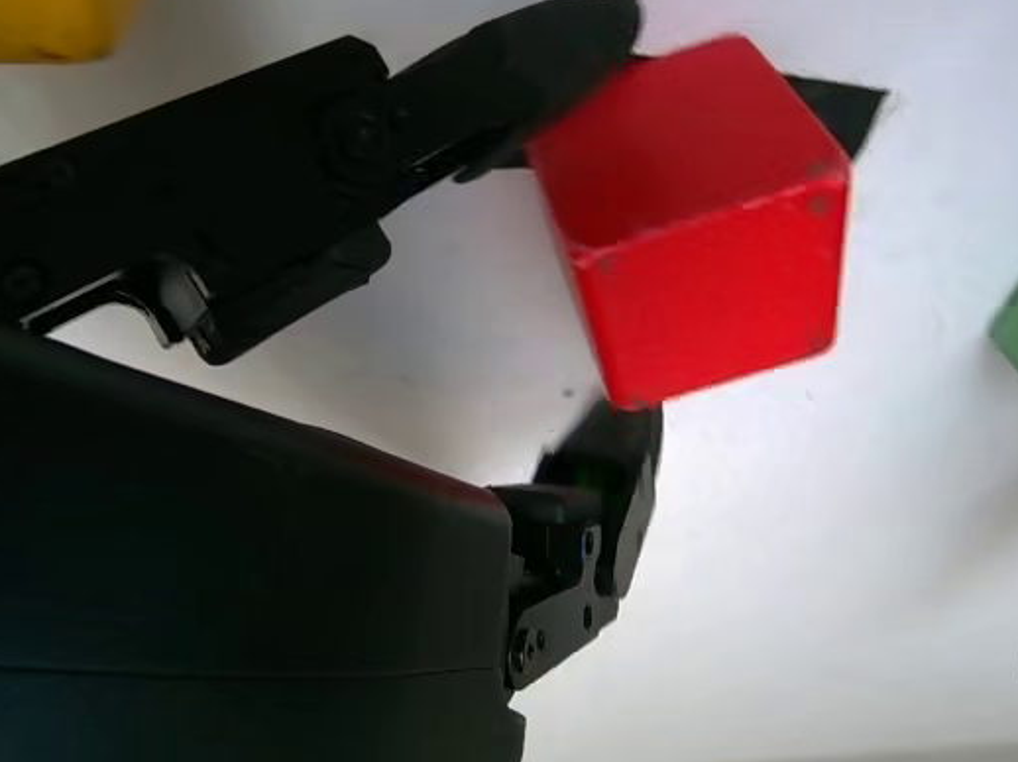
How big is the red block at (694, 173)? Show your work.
True span ~ 6.4 cm
Edges: (656, 58), (759, 370)
Span in pixels = sqrt((759 - 656)**2 + (370 - 58)**2) = 329 px
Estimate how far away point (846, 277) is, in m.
0.209
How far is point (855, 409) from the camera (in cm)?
25.9
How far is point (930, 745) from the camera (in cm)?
67.7
